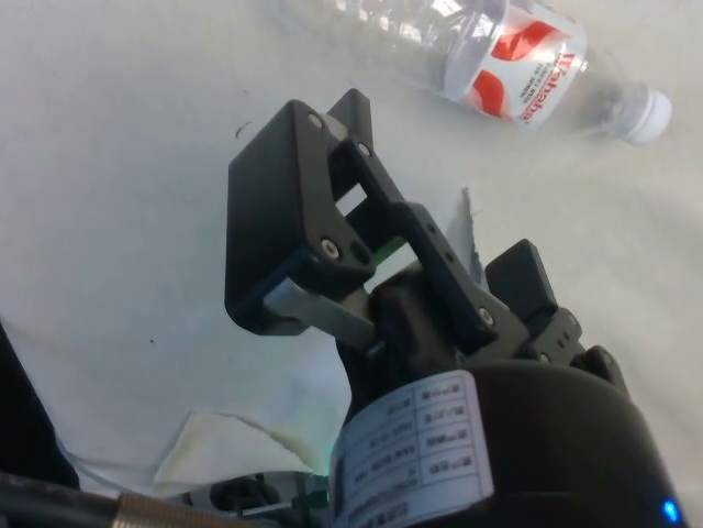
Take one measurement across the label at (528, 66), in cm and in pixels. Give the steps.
Physical size ~ 4.6 cm
Edge pixels: (492, 48), (568, 87)
Size in pixels = sqrt((568 - 492)**2 + (87 - 48)**2) = 85 px
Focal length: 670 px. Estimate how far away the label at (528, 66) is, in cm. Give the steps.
Distance = focal length * physical size / size in pixels = 670 * 4.6 / 85 = 36.3 cm
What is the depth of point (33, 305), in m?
0.533
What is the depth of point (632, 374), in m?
0.556
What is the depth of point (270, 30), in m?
0.396
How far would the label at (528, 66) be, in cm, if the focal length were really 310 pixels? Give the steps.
Distance = focal length * physical size / size in pixels = 310 * 4.6 / 85 = 16.8 cm
